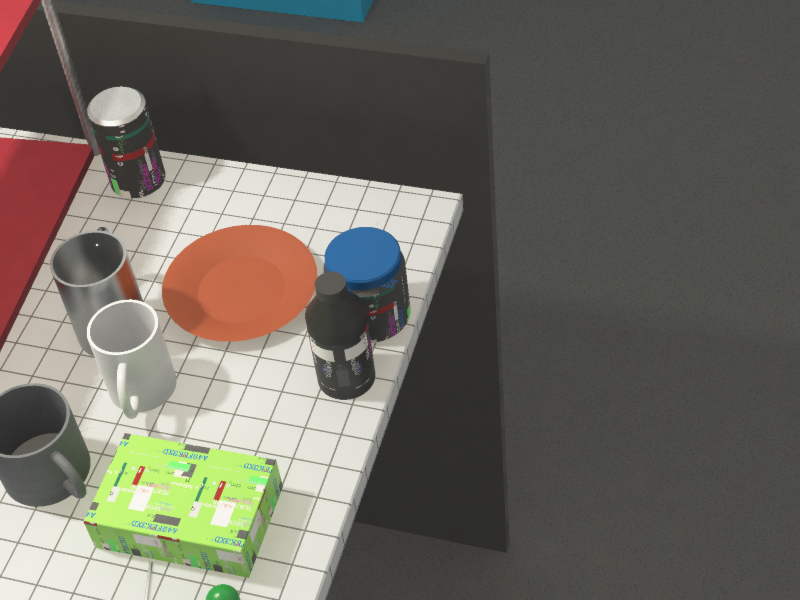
Guess how far the plate at 239,283 is from the lens. (in m) No need to be exact. Reply in plain English.
=> I'd estimate 1.6 m.
Estimate the true distance between the jar at 373,277 and the plate at 239,283. (in m) No need to be exact. Reply in plain English.
=> I'd say 0.2 m.
how far the can at 126,142 from the mug at 31,431
(in m) No need to be exact. Reply in plain English.
=> Just about 0.4 m.
i need the depth for the jar at 373,277
(in m) No need to be exact. Reply in plain English.
=> 1.4 m, roughly.
I'm wondering how far pixel 57,219 is from pixel 198,588. (in m) No need to be exact. Reply in plain English.
=> approx 0.5 m
camera to pixel 462,482 distance pls
(in m) No need to be exact. Reply in plain English.
=> Looks like 2.3 m.
The can at 126,142 is how far from the camera in m? No need to be exact. Reply in plain English.
=> 1.6 m or so.
depth of the mug at 31,431
(in m) No need to be exact. Reply in plain English.
=> Somewhere near 1.5 m.
